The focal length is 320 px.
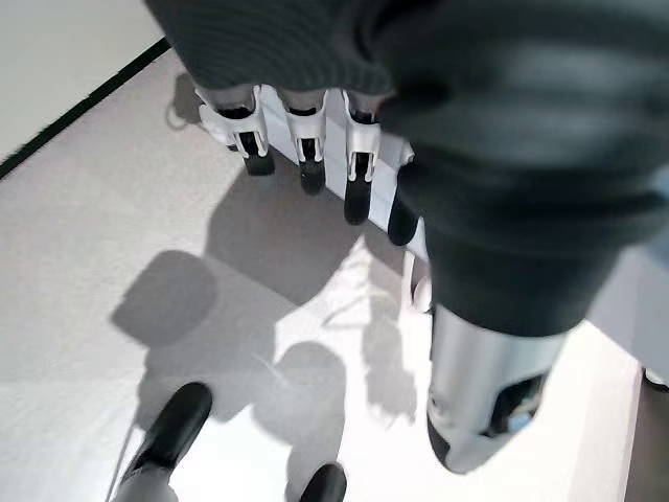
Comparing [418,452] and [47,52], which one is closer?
[47,52]

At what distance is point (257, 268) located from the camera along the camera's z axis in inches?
25.40

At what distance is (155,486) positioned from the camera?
1.442ft

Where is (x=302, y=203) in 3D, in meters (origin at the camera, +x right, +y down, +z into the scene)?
(-0.058, -0.161, 0.700)

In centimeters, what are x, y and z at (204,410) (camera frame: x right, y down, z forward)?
(-21.3, 22.9, 55.5)

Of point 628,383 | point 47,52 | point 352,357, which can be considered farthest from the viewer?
point 628,383

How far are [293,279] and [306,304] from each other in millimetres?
60

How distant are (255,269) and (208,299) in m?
0.10

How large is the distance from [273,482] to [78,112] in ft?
2.48

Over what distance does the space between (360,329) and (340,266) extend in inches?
5.76

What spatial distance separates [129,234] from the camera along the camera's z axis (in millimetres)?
579

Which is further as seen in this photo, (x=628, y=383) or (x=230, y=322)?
(x=628, y=383)

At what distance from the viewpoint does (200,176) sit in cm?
63.9

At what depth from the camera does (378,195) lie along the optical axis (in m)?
0.51

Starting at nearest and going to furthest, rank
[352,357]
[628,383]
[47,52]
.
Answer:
[47,52] → [352,357] → [628,383]

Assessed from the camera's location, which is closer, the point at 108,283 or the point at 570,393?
the point at 108,283

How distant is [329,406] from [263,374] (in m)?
0.15

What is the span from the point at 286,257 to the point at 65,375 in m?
0.41

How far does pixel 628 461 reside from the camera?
2.974 ft

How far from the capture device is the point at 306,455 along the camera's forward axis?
0.61 m

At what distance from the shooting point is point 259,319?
62.9 cm

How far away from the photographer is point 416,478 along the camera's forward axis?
682mm

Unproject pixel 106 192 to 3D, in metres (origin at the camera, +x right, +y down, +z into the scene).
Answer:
(-0.396, -0.149, 0.579)
